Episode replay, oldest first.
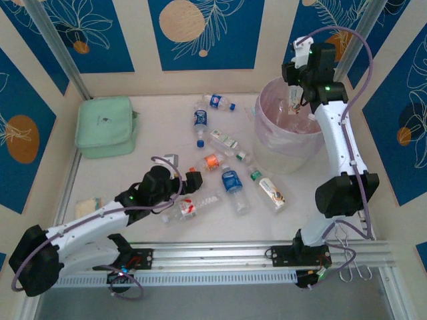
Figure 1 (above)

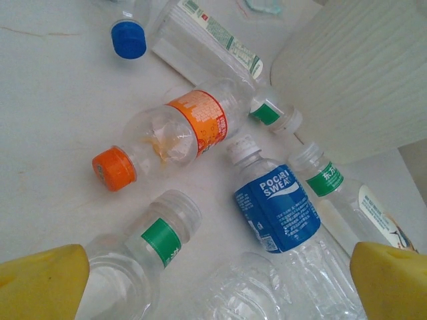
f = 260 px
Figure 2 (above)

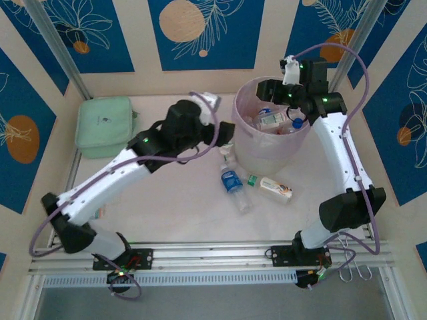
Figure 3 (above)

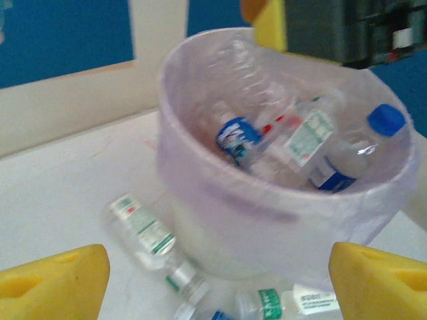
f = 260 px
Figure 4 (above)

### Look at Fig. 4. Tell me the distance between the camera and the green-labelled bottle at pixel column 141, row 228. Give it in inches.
16

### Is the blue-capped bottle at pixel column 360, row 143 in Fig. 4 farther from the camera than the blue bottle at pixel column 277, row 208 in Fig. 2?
Yes

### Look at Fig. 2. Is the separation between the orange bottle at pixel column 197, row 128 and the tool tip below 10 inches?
Yes

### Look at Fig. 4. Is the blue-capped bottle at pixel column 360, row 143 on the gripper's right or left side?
right

